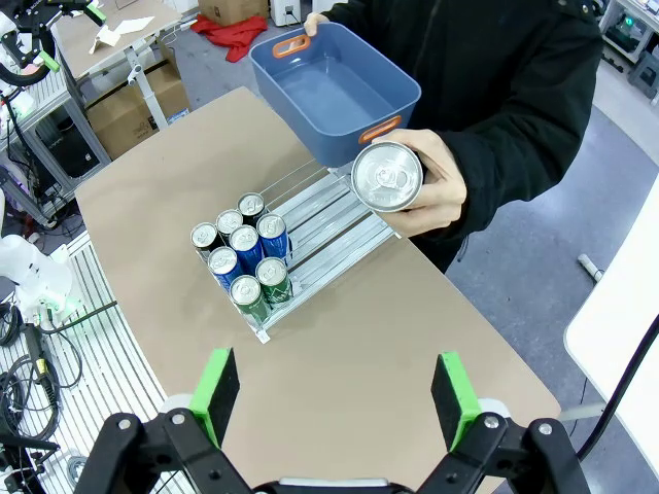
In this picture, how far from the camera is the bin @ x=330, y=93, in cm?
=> 65.0 cm.
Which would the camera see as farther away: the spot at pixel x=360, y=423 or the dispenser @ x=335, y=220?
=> The dispenser @ x=335, y=220.
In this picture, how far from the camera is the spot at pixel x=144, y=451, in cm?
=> 8.6 cm.
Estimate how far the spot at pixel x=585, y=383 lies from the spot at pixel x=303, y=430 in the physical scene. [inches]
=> 63.2 in.
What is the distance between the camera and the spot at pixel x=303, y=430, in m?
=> 0.623 m.
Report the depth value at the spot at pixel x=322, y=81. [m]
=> 0.664 m.
